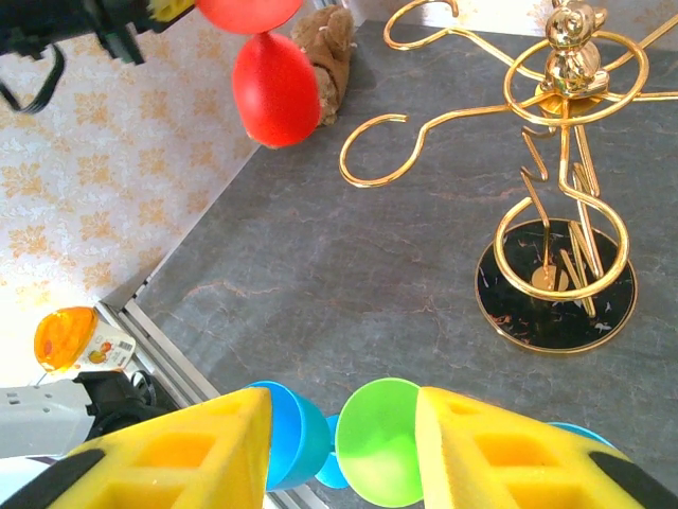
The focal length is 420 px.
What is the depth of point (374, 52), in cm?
77.4
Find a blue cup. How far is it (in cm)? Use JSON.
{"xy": [298, 469], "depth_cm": 31.4}
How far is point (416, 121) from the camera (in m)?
0.649
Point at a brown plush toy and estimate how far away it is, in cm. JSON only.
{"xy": [323, 34], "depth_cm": 67.3}
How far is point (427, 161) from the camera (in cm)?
60.3
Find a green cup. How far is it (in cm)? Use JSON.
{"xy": [377, 458], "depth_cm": 34.0}
